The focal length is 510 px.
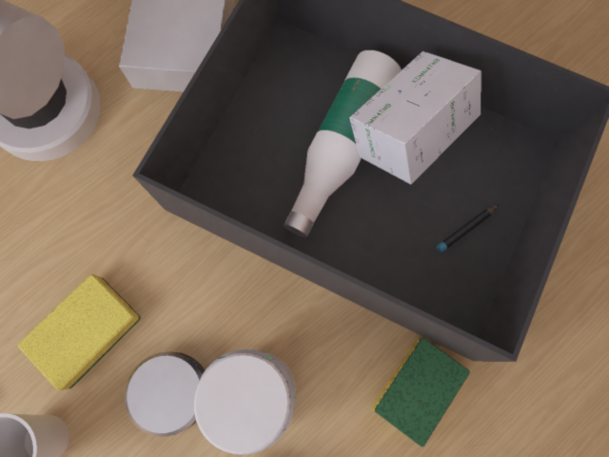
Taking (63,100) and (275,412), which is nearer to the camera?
(275,412)

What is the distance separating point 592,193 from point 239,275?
43.8 cm

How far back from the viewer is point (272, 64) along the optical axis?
2.179ft

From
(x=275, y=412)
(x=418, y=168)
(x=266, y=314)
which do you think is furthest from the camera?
(x=266, y=314)

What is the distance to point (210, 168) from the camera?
629mm

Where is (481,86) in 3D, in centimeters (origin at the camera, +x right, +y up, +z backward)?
(21.2, 17.0, -61.1)

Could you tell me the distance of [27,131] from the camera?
0.607 m

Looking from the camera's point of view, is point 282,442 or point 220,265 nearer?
point 282,442

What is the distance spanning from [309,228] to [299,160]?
4.06 inches

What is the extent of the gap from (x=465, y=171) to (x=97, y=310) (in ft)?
1.503

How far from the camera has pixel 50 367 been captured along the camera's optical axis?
0.547m

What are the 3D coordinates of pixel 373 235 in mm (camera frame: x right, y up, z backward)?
(82, -8, -608)

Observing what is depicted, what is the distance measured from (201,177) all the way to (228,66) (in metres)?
0.136

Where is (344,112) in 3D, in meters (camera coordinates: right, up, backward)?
(0.046, 0.132, -0.582)

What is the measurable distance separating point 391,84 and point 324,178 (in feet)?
0.409

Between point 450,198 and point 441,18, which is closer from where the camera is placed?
point 441,18

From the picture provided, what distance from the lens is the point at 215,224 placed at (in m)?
0.538

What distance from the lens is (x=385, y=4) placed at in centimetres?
56.1

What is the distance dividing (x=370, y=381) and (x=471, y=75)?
34.5 centimetres

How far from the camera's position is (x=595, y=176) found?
2.062 ft

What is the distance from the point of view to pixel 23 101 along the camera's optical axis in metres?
0.525

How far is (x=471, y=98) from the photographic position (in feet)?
1.793

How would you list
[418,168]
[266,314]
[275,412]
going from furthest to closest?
[266,314]
[418,168]
[275,412]
